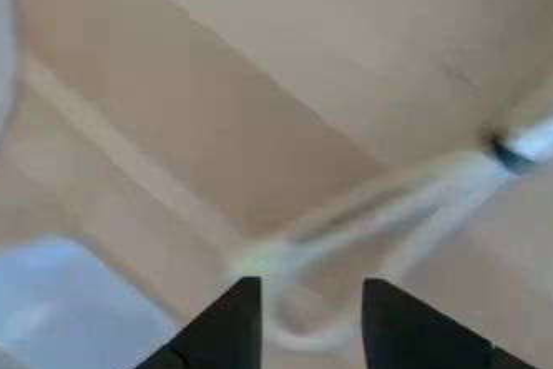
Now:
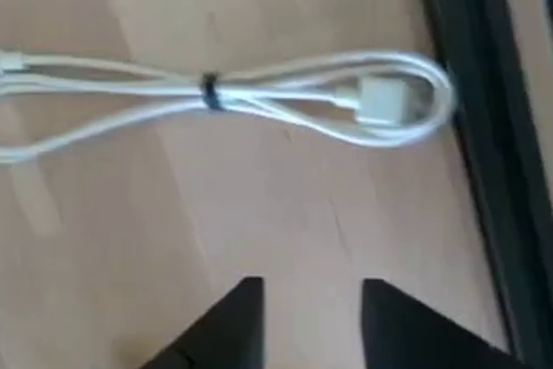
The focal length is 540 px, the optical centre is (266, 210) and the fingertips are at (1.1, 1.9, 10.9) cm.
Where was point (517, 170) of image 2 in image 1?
out of view
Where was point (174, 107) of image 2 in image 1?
[471, 198]
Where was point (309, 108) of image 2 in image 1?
out of view
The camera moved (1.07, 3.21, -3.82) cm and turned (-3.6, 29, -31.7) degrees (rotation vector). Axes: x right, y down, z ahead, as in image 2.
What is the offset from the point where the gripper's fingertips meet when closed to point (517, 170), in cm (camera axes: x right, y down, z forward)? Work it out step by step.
In image 1: out of view, so can't triangulate
Depth ≈ 17.9 cm
Right of the camera = (x - centre x) × depth / focal length = (517 - 266) × 17.9 / 540 = 8.3 cm
Down from the camera = (y - centre y) × depth / focal length = (170 - 210) × 17.9 / 540 = -1.3 cm
Offset = (right, down, depth) - fingertips = (8.3, -1.3, 17.9) - (1.1, 1.9, 10.9) = (7.2, -3.2, 7.0) cm
Would the fingertips close on that exact spot? no
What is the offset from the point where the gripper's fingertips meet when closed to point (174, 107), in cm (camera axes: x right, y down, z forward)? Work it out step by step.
In image 1: (471, 198)
Lens distortion: small
Without the rotation = (471, 198) rotated by (3.6, -29, 31.7) degrees = (188, 197)
Parallax in y = 197 - 107 = 90 px
Pixels from centre = 197 - 210 = -13 px
Depth = (focal length × move down - pixels from centre × move ahead) / parallax = (540 × 3.21 - (-13) × (-3.82)) / 90 = (1733.4 - 49.66) / 90 = 1683.74 / 90 = 18.7 cm
Right of the camera = (x - centre x) × depth / focal length = (174 - 266) × 18.7 / 540 = -3.2 cm
Down from the camera = (y - centre y) × depth / focal length = (107 - 210) × 18.7 / 540 = -3.6 cm
Offset = (right, down, depth) - fingertips = (-3.2, -3.6, 18.7) - (1.1, 1.9, 10.9) = (-4.3, -5.5, 7.8) cm
Would the fingertips close on that exact spot? no
